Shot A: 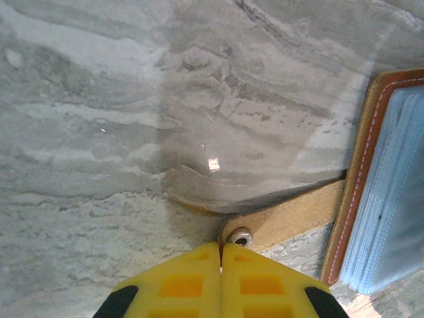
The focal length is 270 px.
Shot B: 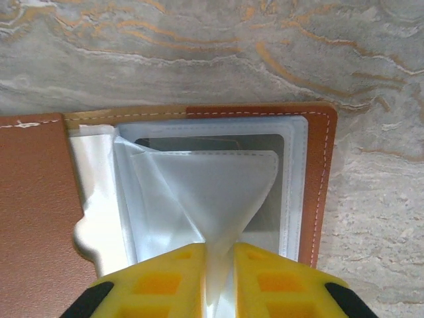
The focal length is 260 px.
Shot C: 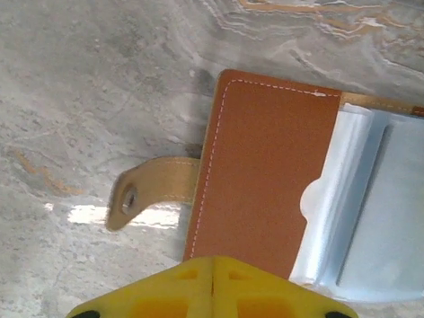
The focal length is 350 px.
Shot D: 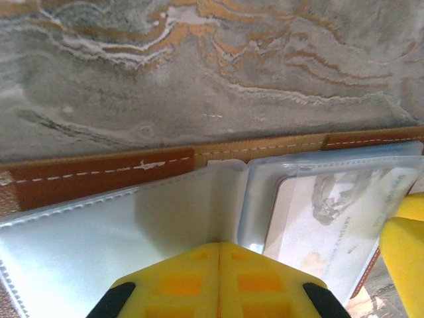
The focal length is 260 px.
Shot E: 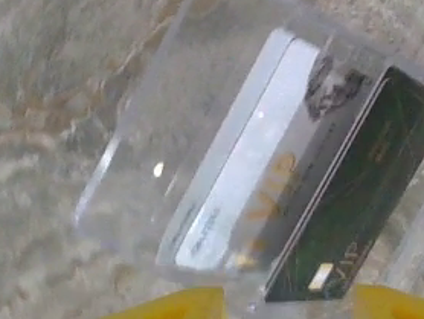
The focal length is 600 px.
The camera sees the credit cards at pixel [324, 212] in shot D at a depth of 89 mm.
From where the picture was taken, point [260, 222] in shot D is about 84 mm away.
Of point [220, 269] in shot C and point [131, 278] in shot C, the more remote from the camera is point [131, 278] in shot C.
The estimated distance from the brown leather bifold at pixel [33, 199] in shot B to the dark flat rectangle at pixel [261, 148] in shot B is 98 mm.
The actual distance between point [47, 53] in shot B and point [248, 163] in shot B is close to 84 mm.
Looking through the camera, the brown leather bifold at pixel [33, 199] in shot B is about 109 mm away.
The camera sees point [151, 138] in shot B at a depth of 101 mm.
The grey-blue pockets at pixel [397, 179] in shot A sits 90 mm from the camera.
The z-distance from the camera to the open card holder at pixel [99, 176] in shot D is 63 mm.
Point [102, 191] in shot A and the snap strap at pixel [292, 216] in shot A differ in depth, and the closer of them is point [102, 191] in shot A.
